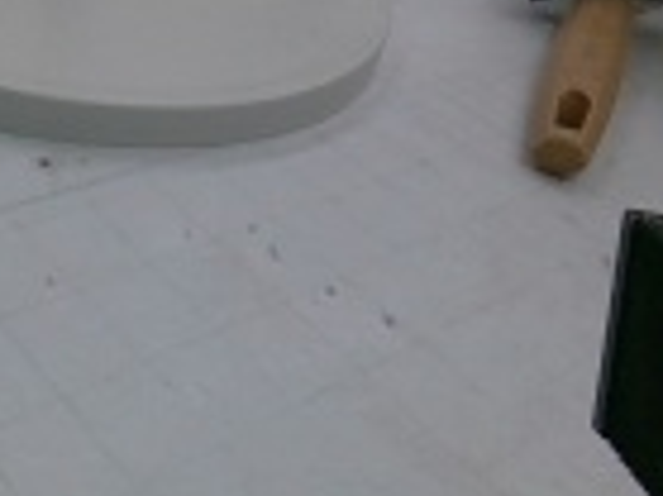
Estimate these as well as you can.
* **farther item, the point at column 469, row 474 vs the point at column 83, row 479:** The point at column 469, row 474.
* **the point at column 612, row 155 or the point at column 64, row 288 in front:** The point at column 64, row 288.
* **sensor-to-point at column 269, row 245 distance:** 0.251 meters.
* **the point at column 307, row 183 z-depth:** 0.278 meters.
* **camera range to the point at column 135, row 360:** 0.207 meters.
